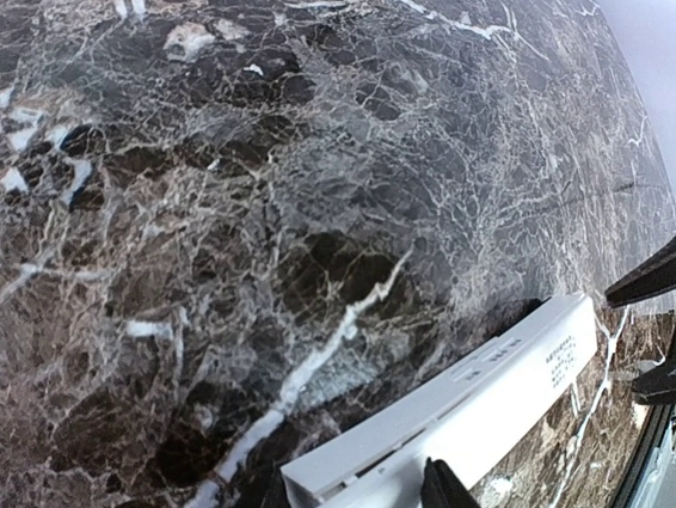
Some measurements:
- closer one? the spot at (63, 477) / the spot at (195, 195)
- the spot at (63, 477)
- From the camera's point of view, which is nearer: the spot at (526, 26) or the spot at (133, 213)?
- the spot at (133, 213)
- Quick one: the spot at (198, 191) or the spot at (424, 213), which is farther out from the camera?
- the spot at (424, 213)
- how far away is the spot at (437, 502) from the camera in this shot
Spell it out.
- seventy-four millimetres
